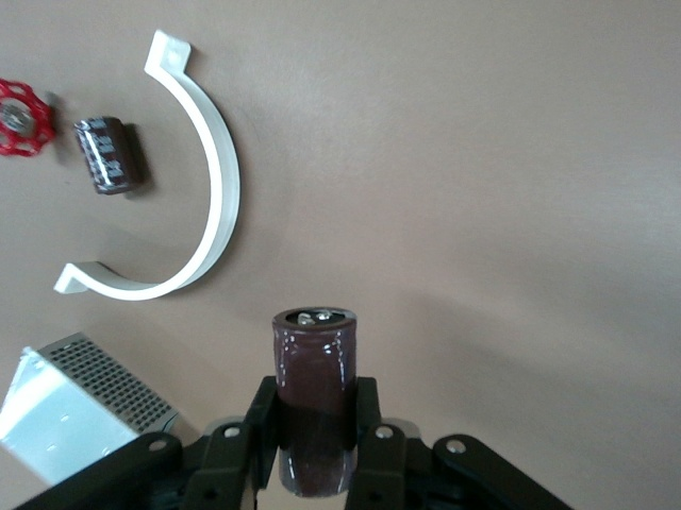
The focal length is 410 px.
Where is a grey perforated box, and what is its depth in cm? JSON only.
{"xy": [75, 404], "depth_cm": 29.8}
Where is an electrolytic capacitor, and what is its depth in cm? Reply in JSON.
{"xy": [316, 361], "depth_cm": 13.5}
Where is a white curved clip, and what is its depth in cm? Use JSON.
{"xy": [218, 191], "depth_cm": 25.2}
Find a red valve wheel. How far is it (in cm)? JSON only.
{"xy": [25, 118], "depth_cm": 27.8}
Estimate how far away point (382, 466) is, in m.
0.097
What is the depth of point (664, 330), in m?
0.226
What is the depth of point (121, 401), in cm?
30.7
